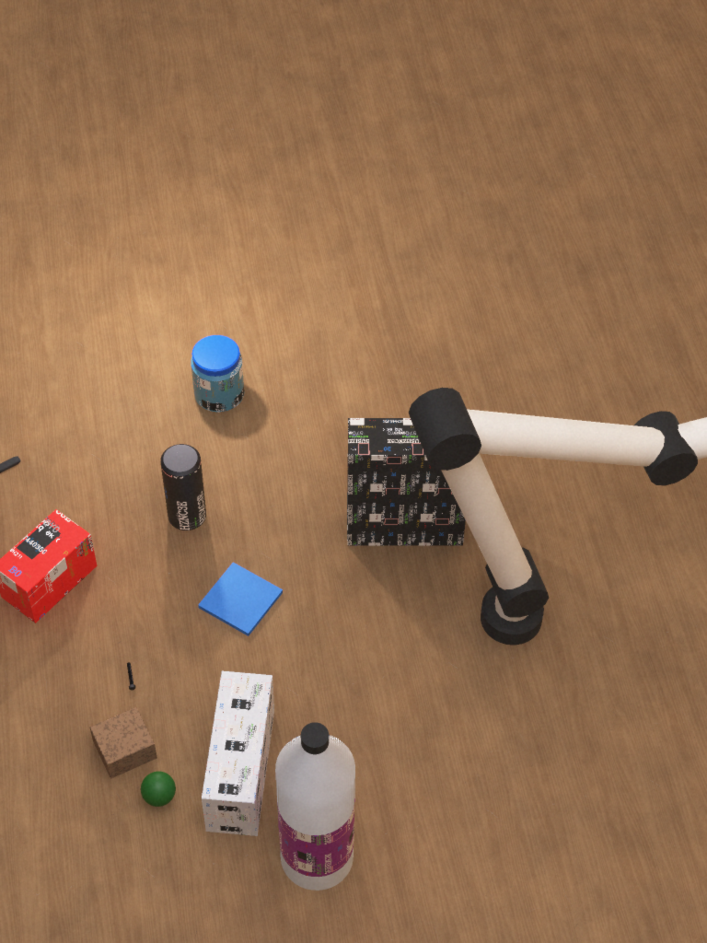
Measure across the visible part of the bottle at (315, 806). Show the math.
True span ≈ 8.5 cm
Endpoints: (277, 806), (353, 806)
Span in the image = 353 - 277 = 76 px
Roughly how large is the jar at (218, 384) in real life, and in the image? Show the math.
True span ≈ 11.1 cm
Endpoints: (213, 335), (221, 411)
Span in the image = sqrt((221 - 213)^2 + (411 - 335)^2) = 76 px
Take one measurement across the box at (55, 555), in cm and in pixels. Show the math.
True span ≈ 13.9 cm
Endpoints: (7, 601), (84, 529)
Span in the image = sqrt((84 - 7)^2 + (601 - 529)^2) = 105 px
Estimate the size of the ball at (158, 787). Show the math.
True span ≈ 4.1 cm
Endpoints: (158, 772), (158, 806)
Span in the image = 806 - 772 = 34 px
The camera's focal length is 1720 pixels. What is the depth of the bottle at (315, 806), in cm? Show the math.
Distance = focal length * true span / span in the image = 1720 * 8.5 / 76 = 192.4 cm
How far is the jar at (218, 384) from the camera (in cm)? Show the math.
Distance = focal length * true span / span in the image = 1720 * 11.1 / 76 = 251.2 cm
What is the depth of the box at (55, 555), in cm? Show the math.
Distance = focal length * true span / span in the image = 1720 * 13.9 / 105 = 227.7 cm
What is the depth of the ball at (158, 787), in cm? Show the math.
Distance = focal length * true span / span in the image = 1720 * 4.1 / 34 = 207.4 cm
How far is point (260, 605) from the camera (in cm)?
227.4
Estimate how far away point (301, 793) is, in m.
1.856
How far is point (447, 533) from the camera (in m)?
2.318
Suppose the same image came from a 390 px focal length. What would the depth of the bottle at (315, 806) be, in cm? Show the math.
Distance = focal length * true span / span in the image = 390 * 8.5 / 76 = 43.6 cm
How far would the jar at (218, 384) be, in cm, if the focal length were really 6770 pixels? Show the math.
Distance = focal length * true span / span in the image = 6770 * 11.1 / 76 = 988.8 cm
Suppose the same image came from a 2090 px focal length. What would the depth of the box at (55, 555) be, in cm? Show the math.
Distance = focal length * true span / span in the image = 2090 * 13.9 / 105 = 276.7 cm
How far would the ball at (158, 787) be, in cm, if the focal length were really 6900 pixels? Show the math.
Distance = focal length * true span / span in the image = 6900 * 4.1 / 34 = 832.1 cm
